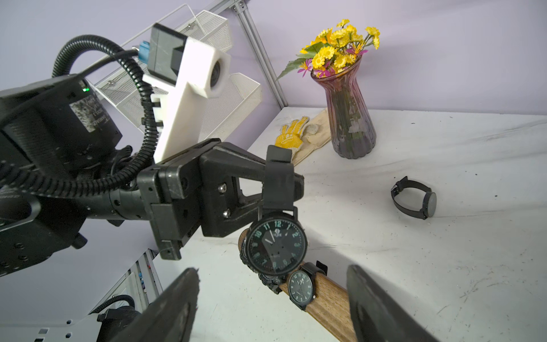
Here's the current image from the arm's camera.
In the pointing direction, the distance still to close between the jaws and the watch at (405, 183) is 256 mm.
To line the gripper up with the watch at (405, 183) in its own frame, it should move 258 mm right and 103 mm down.
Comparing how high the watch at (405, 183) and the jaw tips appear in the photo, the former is higher.
